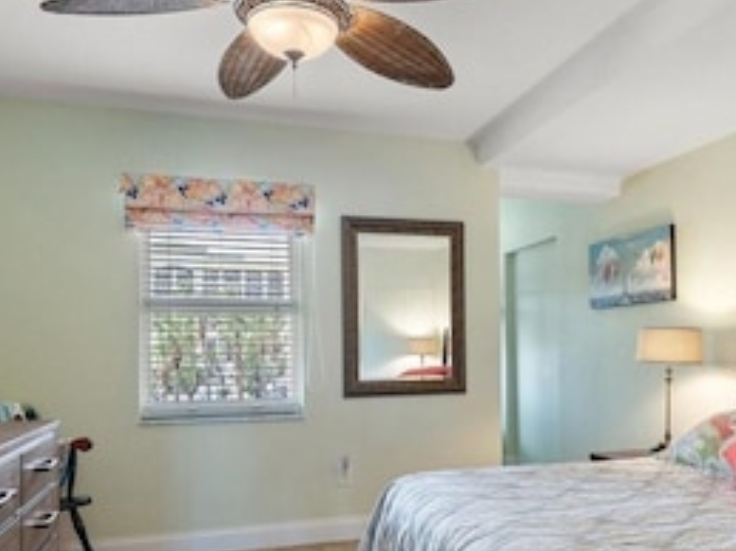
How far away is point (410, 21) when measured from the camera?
2.58m

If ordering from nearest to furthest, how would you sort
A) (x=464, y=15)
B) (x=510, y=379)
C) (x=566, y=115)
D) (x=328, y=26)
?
(x=328, y=26) → (x=464, y=15) → (x=566, y=115) → (x=510, y=379)

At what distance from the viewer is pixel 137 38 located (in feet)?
9.13

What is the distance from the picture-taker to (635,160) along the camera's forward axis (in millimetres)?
3765

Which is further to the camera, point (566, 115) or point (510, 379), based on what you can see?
point (510, 379)

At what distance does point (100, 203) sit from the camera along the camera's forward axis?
137 inches

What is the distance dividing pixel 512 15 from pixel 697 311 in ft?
6.05

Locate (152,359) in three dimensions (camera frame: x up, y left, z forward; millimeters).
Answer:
(-447, 1065, 3488)

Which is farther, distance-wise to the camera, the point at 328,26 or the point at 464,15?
the point at 464,15

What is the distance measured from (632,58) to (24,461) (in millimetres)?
2469

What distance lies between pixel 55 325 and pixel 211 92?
1.33m

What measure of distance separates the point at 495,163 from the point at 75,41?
2.16m

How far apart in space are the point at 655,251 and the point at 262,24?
2.65 metres

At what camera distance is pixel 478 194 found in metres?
3.97

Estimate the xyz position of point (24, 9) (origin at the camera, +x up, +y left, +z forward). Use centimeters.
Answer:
(90, 118, 261)

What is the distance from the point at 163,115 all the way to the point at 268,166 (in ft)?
1.81

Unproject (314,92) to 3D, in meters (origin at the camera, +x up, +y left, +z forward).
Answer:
(0.83, 0.23, 3.30)

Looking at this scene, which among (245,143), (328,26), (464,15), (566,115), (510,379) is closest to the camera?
(328,26)

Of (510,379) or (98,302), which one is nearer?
(98,302)

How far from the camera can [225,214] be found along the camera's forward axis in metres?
3.53

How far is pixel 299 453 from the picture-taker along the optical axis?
3553 mm

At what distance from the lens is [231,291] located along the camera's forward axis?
360 cm

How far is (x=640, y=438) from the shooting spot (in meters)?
3.78
